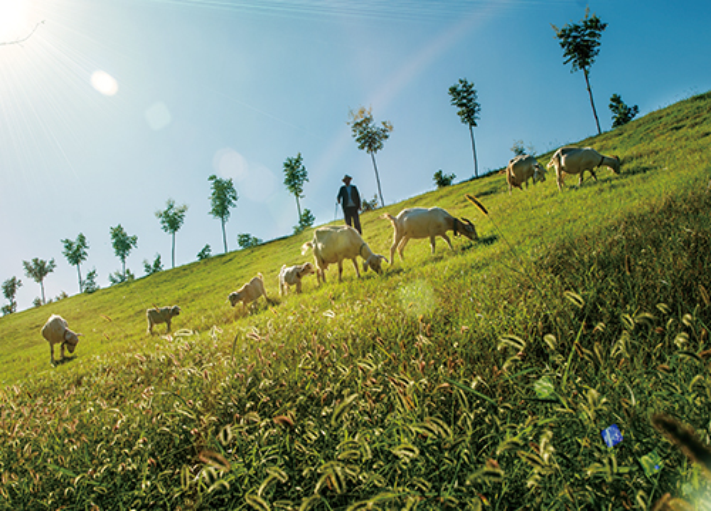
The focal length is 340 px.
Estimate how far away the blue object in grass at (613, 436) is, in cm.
163.9
